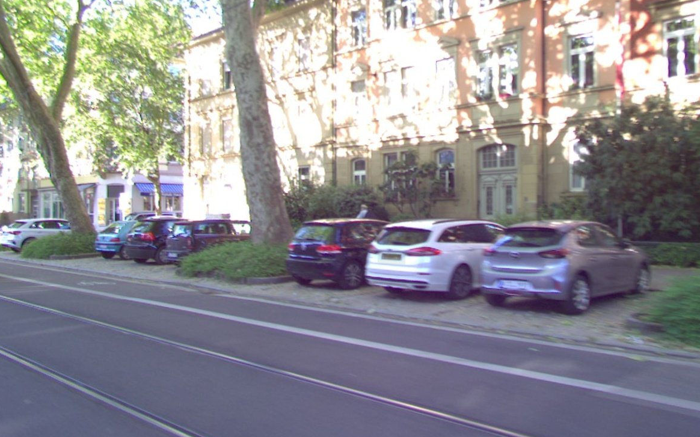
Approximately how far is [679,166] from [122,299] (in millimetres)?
13835

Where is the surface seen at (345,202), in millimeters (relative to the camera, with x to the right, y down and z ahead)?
(-146, -608, 23786)

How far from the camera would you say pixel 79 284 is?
15.1 metres

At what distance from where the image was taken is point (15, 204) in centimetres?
6416

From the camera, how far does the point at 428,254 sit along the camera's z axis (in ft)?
35.0

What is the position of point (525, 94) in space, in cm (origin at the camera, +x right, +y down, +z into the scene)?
(650, -446, 2166)

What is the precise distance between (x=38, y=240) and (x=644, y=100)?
22.8 m

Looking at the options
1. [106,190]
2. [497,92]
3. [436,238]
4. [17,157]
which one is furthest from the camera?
[17,157]

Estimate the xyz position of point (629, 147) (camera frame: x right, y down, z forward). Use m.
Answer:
(7.59, -1.86, 15.71)

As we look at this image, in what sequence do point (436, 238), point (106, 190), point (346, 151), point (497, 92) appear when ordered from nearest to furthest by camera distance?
point (436, 238), point (497, 92), point (346, 151), point (106, 190)

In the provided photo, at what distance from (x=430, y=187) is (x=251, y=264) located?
33.7 ft

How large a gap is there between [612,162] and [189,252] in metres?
12.4

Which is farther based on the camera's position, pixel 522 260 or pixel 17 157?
pixel 17 157

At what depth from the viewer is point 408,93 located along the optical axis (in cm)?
2594

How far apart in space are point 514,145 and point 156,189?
90.3 feet

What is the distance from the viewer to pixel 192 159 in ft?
130

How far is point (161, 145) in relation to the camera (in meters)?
42.6

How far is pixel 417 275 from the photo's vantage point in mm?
10235

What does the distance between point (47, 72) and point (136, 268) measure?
794 inches

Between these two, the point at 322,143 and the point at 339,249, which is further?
the point at 322,143

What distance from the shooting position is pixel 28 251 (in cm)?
2380

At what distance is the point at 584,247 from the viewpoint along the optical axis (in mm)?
9353

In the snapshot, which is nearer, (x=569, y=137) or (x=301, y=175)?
(x=569, y=137)
